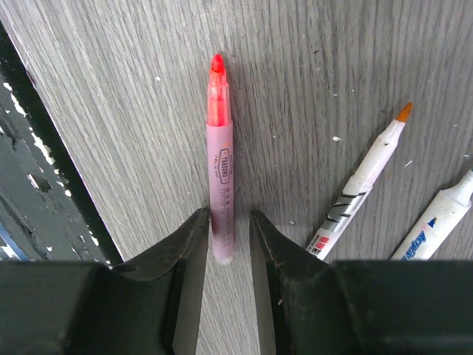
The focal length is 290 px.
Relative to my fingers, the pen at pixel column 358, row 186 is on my right.
